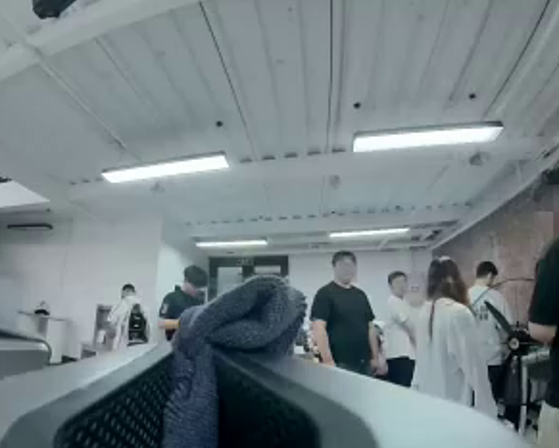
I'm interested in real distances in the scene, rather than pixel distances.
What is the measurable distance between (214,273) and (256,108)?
3.184m

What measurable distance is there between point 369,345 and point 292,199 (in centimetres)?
213.0

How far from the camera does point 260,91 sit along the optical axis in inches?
80.62

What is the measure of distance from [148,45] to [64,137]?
4.766 feet

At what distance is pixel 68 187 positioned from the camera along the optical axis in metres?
3.100

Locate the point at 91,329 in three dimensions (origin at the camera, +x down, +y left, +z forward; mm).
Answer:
(1543, 2529, 3372)

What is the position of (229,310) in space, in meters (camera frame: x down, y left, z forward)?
(0.031, 0.017, 0.101)

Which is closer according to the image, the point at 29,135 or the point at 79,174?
the point at 29,135

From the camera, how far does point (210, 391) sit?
0.309 feet

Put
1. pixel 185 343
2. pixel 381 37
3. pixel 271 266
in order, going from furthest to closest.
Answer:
1. pixel 271 266
2. pixel 381 37
3. pixel 185 343

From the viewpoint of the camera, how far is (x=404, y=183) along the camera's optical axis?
371.1 cm

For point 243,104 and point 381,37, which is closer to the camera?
point 381,37

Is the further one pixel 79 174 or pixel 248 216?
pixel 248 216

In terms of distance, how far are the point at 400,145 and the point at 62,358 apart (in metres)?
4.769

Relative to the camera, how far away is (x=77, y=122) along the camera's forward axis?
6.681 ft

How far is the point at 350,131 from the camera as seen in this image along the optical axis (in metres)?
2.618

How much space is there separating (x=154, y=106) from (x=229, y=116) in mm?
620

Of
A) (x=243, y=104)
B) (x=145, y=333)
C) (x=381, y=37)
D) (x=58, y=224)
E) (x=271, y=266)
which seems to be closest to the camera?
(x=381, y=37)

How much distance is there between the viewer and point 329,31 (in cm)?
160.9

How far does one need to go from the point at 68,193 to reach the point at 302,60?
10.669 ft

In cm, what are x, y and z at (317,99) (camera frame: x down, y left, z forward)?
(-95.4, -32.5, 219.0)

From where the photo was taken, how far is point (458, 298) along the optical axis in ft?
5.390

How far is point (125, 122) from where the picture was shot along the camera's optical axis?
2149 millimetres
